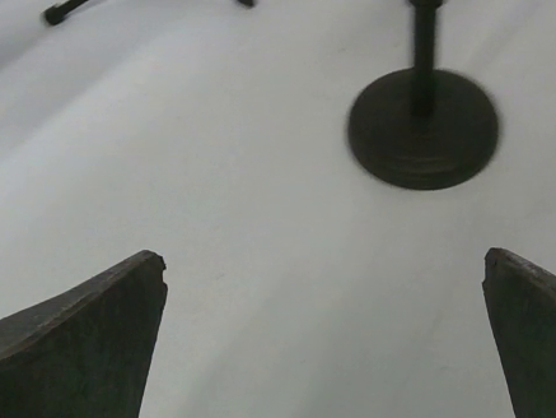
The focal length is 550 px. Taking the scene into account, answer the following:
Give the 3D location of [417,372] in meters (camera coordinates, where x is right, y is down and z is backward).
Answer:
(0.076, 0.088, -0.290)

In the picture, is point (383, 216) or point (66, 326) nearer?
point (66, 326)

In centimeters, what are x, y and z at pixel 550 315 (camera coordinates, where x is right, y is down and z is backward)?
(5.3, 2.1, -10.2)

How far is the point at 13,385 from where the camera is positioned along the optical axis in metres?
0.08

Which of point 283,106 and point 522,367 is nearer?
point 522,367

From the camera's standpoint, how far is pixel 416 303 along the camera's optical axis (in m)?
0.31

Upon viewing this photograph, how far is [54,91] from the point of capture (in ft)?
1.64

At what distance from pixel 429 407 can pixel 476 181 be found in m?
0.15

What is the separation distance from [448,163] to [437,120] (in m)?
0.04

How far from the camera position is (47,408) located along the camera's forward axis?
91mm

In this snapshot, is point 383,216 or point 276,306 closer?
point 276,306

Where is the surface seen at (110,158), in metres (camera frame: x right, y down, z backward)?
(-0.128, -0.039, -0.434)

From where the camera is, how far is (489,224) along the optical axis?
0.33 metres

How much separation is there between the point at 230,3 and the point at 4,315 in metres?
0.34

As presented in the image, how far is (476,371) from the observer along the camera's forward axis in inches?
11.17

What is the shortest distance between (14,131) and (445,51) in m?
0.36

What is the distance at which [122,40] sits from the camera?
52.8 cm

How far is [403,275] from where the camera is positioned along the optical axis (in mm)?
325

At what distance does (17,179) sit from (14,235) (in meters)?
0.06

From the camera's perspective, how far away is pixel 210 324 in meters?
0.33

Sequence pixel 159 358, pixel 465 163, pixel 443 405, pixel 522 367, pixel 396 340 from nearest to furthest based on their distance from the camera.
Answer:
1. pixel 522 367
2. pixel 443 405
3. pixel 396 340
4. pixel 159 358
5. pixel 465 163

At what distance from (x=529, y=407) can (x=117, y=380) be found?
0.09m

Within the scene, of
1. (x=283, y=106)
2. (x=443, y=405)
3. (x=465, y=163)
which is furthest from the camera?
(x=283, y=106)
